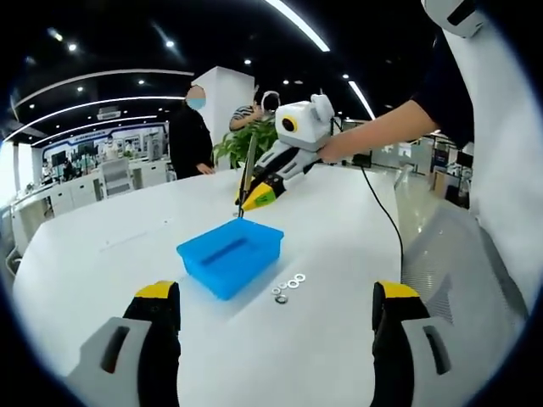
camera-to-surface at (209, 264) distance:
305 mm
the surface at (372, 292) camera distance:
237 mm
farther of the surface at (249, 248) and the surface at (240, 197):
the surface at (249, 248)
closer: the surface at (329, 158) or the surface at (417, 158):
the surface at (329, 158)
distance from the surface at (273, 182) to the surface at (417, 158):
6007 mm
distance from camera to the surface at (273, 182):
244 mm
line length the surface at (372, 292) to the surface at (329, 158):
241 mm
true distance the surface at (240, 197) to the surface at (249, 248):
156 mm
